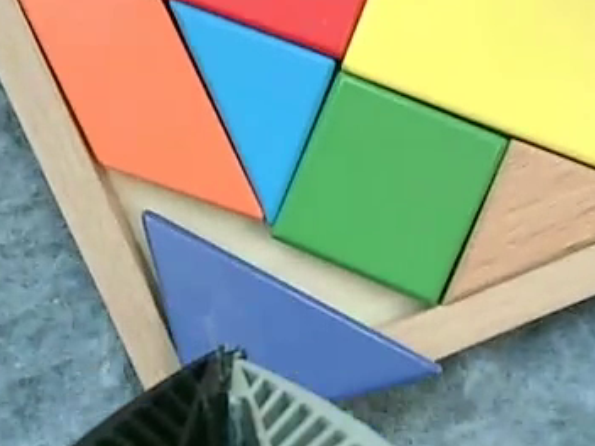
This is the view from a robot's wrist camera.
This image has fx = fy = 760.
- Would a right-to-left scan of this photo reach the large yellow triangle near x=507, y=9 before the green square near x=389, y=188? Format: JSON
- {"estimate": "yes"}
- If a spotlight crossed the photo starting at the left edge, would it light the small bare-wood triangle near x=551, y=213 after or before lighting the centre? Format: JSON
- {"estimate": "after"}
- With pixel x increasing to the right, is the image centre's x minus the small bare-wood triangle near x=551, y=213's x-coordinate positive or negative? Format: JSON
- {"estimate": "negative"}
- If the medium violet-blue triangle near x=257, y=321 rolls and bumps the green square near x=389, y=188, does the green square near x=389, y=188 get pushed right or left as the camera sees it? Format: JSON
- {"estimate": "right"}
